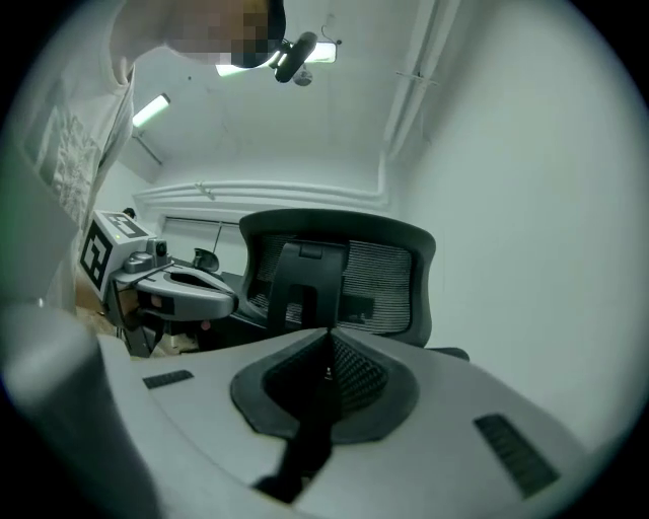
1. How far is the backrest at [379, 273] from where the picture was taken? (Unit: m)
About 0.153 m
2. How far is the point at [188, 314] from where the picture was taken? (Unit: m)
About 0.107 m
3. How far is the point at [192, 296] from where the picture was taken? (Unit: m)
About 0.109 m
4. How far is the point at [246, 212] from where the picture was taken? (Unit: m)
About 2.098 m
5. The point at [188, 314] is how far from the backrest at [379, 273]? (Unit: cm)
About 19.1 cm
